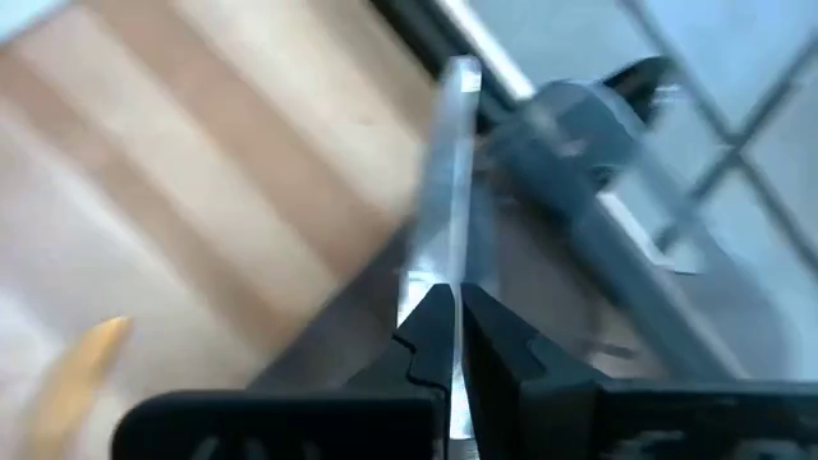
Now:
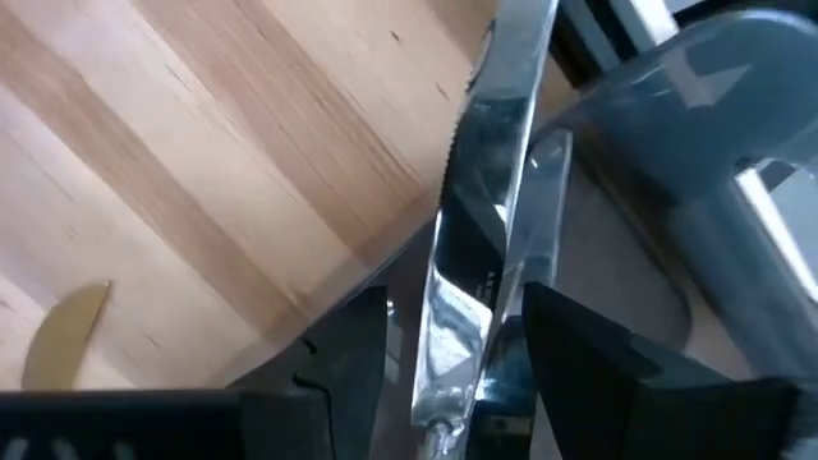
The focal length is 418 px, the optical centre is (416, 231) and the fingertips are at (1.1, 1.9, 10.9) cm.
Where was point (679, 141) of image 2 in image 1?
[561, 174]
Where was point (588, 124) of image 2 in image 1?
[498, 165]
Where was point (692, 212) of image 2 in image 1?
[579, 228]
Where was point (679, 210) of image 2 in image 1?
[571, 228]
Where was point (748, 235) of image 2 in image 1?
[622, 240]
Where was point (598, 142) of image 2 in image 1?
[507, 182]
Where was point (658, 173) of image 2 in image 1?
[553, 199]
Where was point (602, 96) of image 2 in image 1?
[504, 143]
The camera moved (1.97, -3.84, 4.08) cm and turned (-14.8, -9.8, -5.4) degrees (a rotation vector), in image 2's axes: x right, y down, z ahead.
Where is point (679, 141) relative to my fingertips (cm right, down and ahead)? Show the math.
Match in image 1: (561, 174)
Lens distortion: small
Without the rotation = (561, 174) rotated by (14.8, 9.8, 5.4) degrees = (673, 68)
Parallax in y = 68 - 141 = -73 px
Pixels from centre = 68 - 231 = -163 px
Depth = (focal length * move down - pixels from centre * move ahead) / parallax = (418 * (-3.84) - (-163) * 4.08) / (-73) = (-1605.12 - (-665.04)) / (-73) = -940.08 / (-73) = 12.9 cm
Right of the camera = (x - centre x) * depth / focal length = (679 - 416) * 12.9 / 418 = 8.1 cm
Down from the camera = (y - centre y) * depth / focal length = (141 - 231) * 12.9 / 418 = -2.8 cm
Offset = (right, down, depth) - fingertips = (8.1, -2.8, 12.9) - (1.1, 1.9, 10.9) = (7.0, -4.7, 2.0) cm
Between the fingers? no
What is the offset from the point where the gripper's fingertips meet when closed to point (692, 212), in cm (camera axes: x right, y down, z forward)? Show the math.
Match in image 1: (579, 228)
Lens distortion: small
Without the rotation = (579, 228) rotated by (14.8, 9.8, 5.4) degrees = (681, 133)
Parallax in y = 133 - 212 = -79 px
Pixels from centre = 133 - 231 = -98 px
Depth = (focal length * move down - pixels from centre * move ahead) / parallax = (418 * (-3.84) - (-98) * 4.08) / (-79) = (-1605.12 - (-399.84)) / (-79) = -1205.28 / (-79) = 15.3 cm
Right of the camera = (x - centre x) * depth / focal length = (692 - 416) * 15.3 / 418 = 10.1 cm
Down from the camera = (y - centre y) * depth / focal length = (212 - 231) * 15.3 / 418 = -0.7 cm
Offset = (right, down, depth) - fingertips = (10.1, -0.7, 15.3) - (1.1, 1.9, 10.9) = (9.0, -2.6, 4.4) cm
Between the fingers? no
